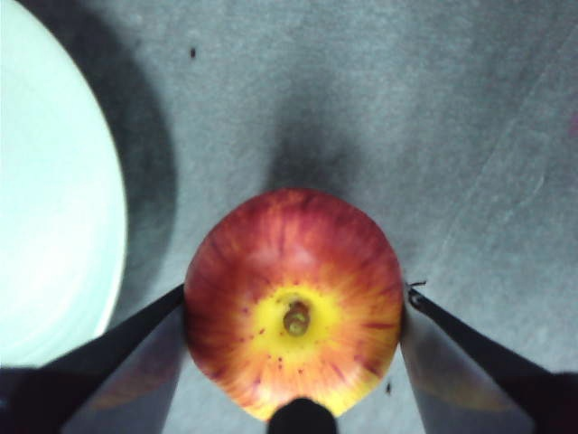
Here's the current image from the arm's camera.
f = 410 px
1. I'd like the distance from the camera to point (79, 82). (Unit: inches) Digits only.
6.1
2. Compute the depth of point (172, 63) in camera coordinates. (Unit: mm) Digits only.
174
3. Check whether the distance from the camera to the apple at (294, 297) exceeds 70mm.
yes
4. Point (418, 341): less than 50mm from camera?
no
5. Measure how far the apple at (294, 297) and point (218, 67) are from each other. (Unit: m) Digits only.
0.112
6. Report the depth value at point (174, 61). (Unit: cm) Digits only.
17.4
